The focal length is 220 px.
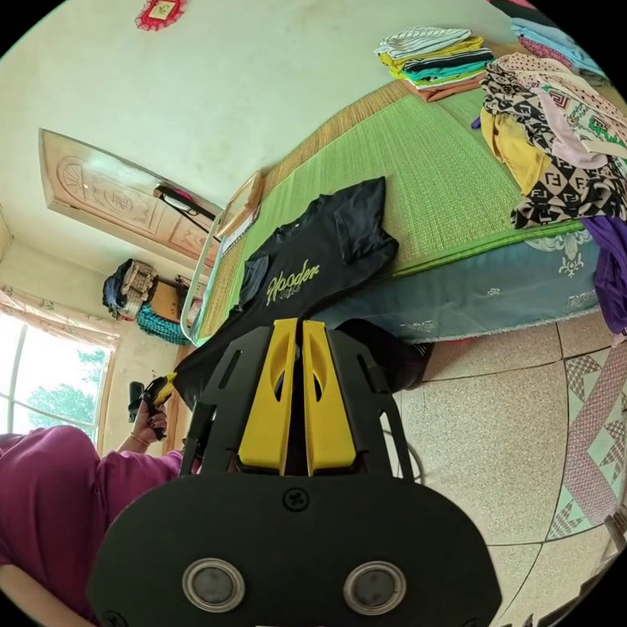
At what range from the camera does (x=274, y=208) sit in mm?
974

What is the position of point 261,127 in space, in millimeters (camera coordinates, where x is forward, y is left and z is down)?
(964, 266, -1033)

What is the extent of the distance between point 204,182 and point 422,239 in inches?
60.50

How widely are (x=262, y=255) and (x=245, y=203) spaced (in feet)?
1.503

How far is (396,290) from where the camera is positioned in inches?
17.00

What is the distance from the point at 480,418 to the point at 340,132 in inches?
49.25

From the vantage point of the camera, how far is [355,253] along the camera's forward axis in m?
0.491

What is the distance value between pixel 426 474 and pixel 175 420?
10.407 ft

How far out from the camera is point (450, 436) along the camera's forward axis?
66.1 centimetres

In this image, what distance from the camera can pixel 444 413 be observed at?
2.336 ft

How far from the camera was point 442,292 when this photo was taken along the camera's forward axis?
0.386 metres

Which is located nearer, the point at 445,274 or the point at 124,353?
the point at 445,274

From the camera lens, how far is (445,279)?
364mm

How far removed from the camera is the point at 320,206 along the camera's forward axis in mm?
686

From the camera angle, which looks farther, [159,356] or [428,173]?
[159,356]

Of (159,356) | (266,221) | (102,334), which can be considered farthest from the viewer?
(159,356)

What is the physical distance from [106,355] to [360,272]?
334.8 centimetres

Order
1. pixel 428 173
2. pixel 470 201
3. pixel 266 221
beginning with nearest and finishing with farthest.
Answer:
pixel 470 201 → pixel 428 173 → pixel 266 221

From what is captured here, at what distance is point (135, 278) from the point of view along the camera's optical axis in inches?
76.72

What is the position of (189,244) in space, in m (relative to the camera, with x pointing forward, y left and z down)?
(2.022, 1.266, -0.728)

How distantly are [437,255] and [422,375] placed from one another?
0.624 meters

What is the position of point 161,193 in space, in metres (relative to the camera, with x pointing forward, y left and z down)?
(1.255, 1.091, -0.897)

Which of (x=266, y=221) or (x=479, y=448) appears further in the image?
(x=266, y=221)
